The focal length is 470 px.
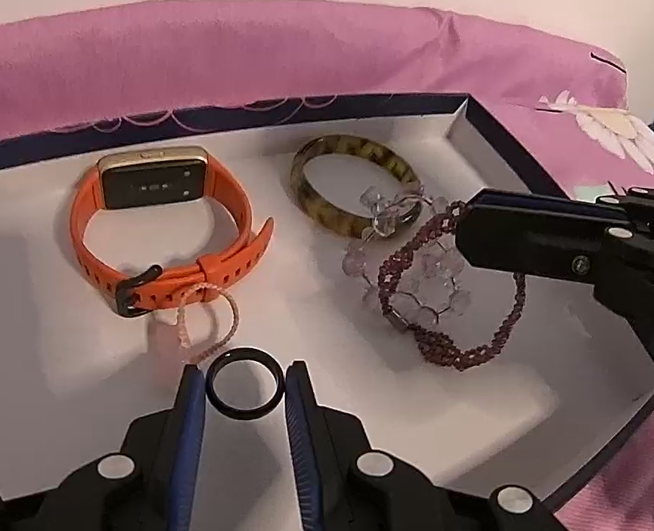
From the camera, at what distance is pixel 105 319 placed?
0.475 feet

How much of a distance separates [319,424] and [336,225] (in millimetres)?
112

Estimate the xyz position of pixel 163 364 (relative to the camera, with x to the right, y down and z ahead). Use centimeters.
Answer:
(-5.2, 3.2, 14.1)

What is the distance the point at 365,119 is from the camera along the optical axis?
22.9cm

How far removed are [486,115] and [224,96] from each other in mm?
154

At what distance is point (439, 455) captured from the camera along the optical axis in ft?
0.479

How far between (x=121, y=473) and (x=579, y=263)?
0.414 feet

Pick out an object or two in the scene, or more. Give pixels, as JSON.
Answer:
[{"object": "black ring", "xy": [243, 387]}]

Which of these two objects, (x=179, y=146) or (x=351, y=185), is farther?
(x=351, y=185)

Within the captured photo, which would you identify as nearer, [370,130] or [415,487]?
[415,487]

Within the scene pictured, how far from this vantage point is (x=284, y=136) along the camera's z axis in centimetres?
21.1

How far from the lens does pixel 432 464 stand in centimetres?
14.4

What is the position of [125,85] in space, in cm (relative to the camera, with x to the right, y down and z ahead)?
(-10.7, -10.0, 22.5)

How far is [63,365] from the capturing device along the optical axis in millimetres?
130

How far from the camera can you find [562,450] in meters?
0.158

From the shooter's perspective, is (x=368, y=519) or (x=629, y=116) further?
(x=629, y=116)

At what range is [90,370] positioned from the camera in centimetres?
13.2

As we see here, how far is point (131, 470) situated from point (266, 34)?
0.822 ft
